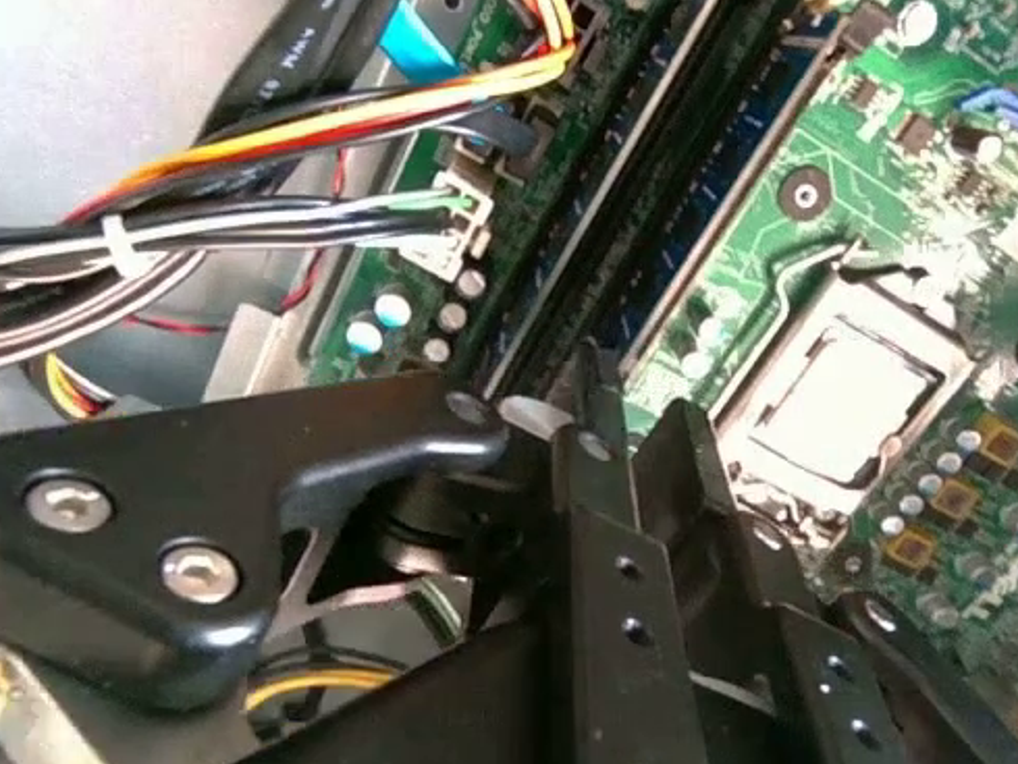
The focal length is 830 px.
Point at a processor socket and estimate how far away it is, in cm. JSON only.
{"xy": [850, 383], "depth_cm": 20.1}
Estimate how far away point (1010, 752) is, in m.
0.10
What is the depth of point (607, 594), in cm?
8.9
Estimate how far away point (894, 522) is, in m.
0.22
